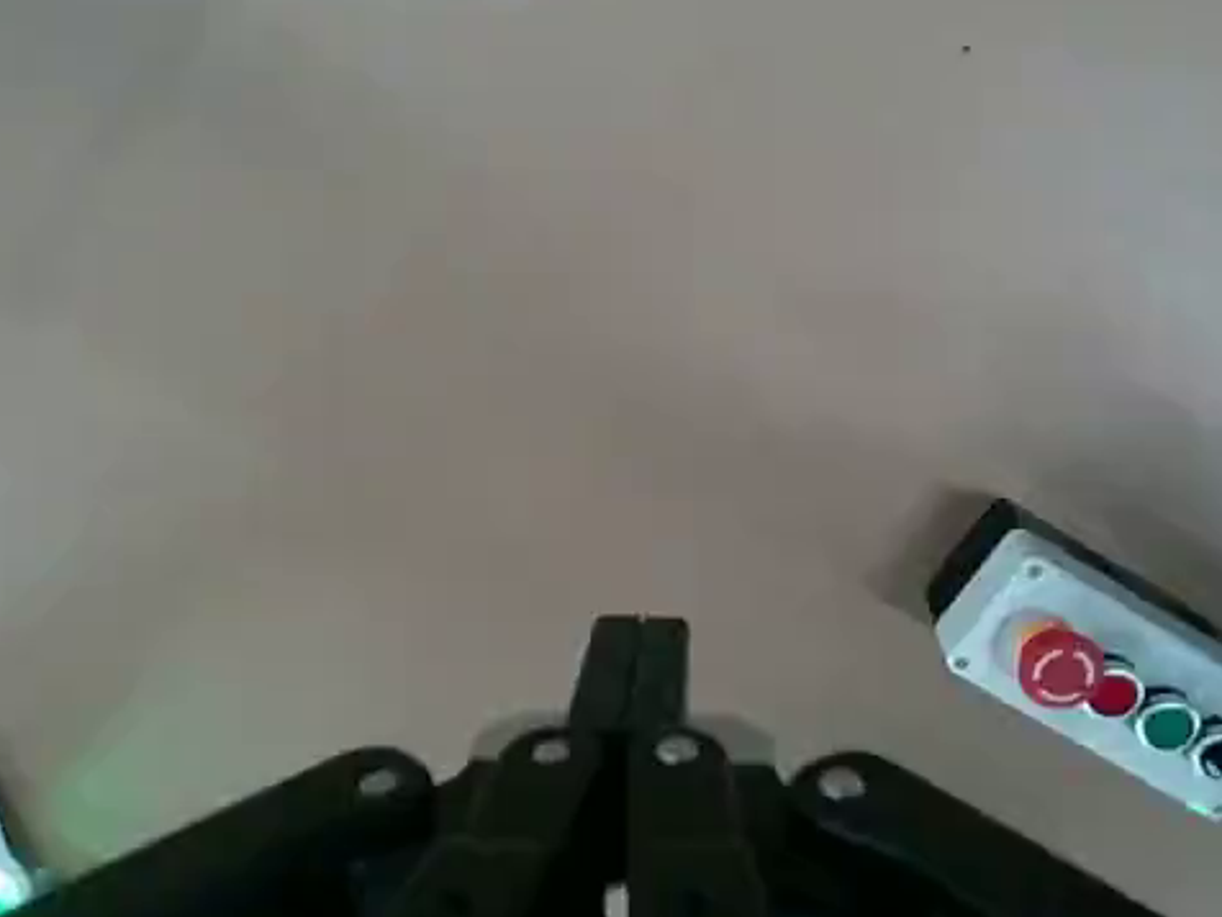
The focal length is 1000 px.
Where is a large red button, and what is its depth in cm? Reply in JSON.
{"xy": [1061, 661], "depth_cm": 44.7}
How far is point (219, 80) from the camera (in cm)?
47.5
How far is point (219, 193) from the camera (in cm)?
49.0
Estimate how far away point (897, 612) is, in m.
0.540
